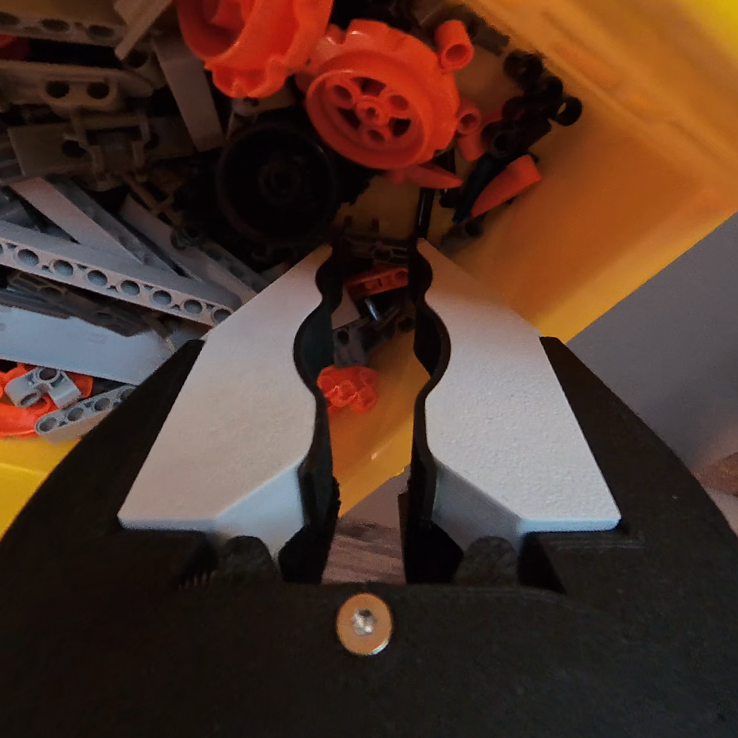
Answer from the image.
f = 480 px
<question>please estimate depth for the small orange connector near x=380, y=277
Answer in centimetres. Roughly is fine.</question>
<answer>around 15 cm</answer>
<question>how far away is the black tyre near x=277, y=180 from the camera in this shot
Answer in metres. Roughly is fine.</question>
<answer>around 0.12 m</answer>
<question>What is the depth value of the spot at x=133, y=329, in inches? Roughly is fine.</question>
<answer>around 6 in</answer>
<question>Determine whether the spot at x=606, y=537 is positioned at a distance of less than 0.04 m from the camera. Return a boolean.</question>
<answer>false</answer>
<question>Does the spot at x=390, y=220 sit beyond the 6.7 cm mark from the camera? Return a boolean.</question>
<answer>true</answer>
